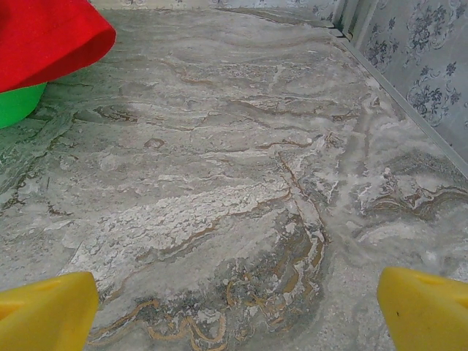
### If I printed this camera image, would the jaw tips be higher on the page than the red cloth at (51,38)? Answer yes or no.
no

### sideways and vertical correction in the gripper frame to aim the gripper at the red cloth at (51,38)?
103 mm left; 74 mm up

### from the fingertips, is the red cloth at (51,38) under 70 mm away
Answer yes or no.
no

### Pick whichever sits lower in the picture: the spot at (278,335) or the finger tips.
the spot at (278,335)

